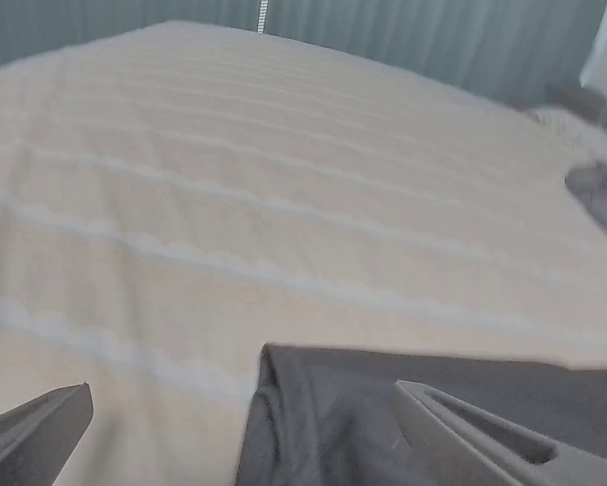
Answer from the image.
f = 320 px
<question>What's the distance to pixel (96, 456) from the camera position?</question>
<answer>approximately 10.1 centimetres</answer>
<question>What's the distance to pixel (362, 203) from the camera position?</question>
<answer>approximately 30.2 centimetres</answer>
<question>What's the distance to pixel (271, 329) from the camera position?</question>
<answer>approximately 17.8 centimetres</answer>
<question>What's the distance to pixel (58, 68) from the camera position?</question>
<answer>approximately 40.0 centimetres</answer>
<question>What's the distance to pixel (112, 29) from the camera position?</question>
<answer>approximately 127.2 centimetres</answer>
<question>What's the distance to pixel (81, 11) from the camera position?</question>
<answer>approximately 119.0 centimetres</answer>
